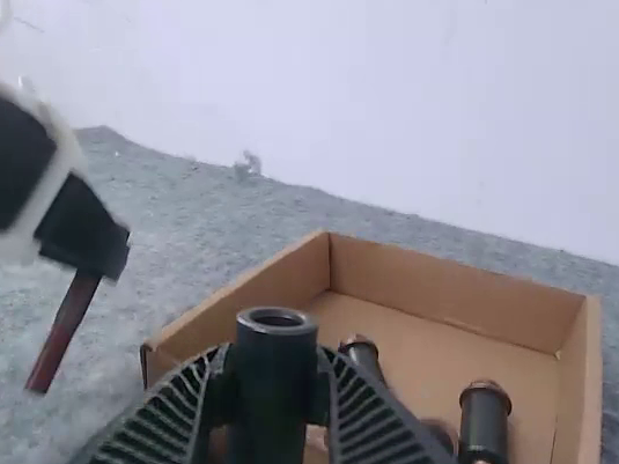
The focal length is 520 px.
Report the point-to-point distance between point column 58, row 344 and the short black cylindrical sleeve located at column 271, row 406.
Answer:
12 centimeters
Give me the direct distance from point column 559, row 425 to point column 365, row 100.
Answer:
31 centimeters
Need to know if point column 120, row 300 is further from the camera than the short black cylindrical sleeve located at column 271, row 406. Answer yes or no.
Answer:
yes
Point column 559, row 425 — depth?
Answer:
21 centimeters
